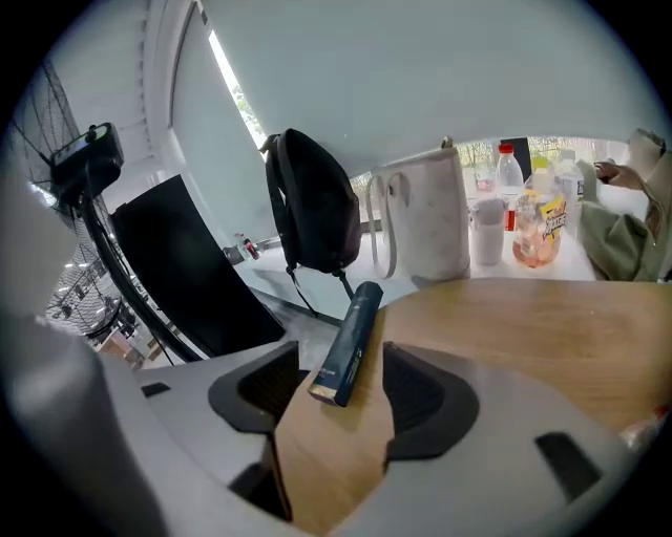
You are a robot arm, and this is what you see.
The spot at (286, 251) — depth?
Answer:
approx. 0.610 m
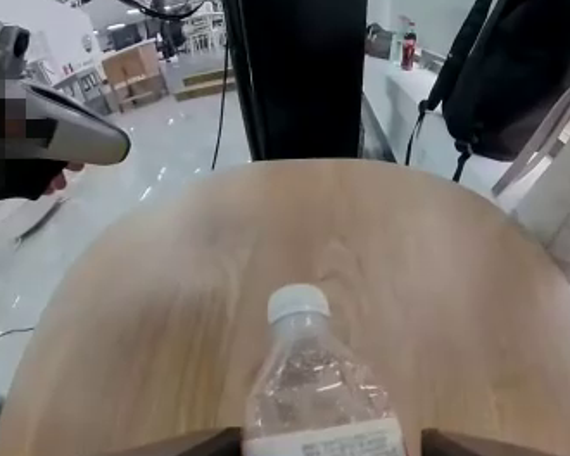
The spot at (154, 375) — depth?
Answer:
approx. 0.150 m
